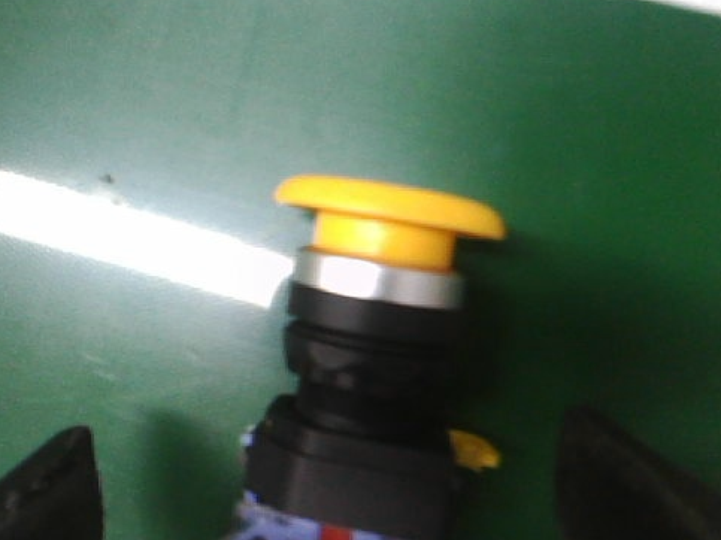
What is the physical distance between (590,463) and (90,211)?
0.340 ft

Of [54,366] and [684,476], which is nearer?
[684,476]

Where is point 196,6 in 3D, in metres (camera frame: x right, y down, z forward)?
(-0.033, -0.053, 0.148)

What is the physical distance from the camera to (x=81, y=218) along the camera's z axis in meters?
0.146

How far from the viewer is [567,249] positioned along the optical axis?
0.472 feet

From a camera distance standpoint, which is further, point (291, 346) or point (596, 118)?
point (596, 118)

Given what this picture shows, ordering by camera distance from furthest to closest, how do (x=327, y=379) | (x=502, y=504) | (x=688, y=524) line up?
(x=502, y=504), (x=327, y=379), (x=688, y=524)

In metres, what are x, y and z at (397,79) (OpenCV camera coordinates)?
(0.007, -0.038, 0.146)

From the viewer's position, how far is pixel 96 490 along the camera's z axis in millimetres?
108

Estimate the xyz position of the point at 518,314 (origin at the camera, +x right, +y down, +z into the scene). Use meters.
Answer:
(0.030, 0.008, 0.144)

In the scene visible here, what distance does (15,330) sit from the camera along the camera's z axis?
0.145 meters

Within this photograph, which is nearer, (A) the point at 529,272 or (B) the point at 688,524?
(B) the point at 688,524

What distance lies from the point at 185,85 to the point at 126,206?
1.07 inches

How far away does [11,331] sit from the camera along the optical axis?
145mm

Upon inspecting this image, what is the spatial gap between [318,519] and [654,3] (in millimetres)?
114

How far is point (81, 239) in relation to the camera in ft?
0.479

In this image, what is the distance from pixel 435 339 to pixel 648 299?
2.03 inches

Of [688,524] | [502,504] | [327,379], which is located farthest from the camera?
[502,504]

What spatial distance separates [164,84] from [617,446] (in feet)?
0.348

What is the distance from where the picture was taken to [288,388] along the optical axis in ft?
0.471

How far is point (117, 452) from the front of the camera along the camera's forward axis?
144 millimetres

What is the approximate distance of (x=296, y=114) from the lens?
146 millimetres
